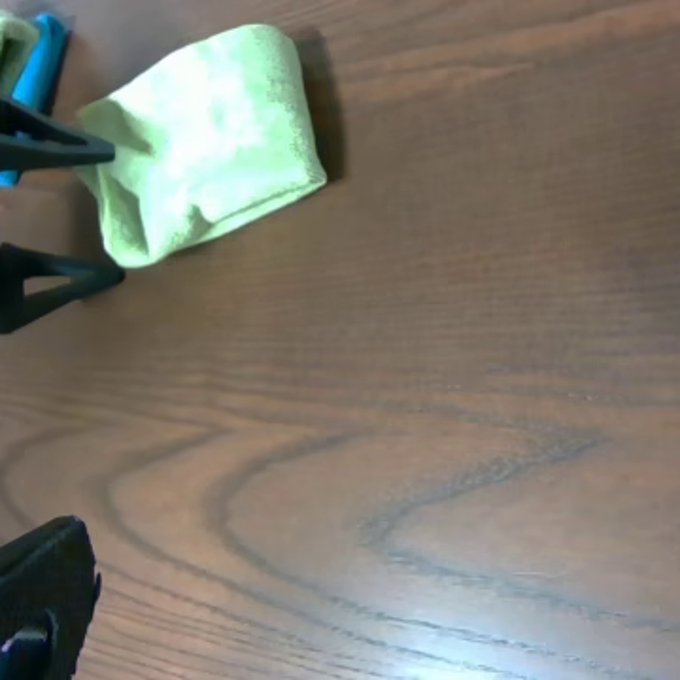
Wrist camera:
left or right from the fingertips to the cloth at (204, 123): left
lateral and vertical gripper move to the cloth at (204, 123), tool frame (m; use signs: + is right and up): [-0.10, 0.04]
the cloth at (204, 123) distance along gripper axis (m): 0.29
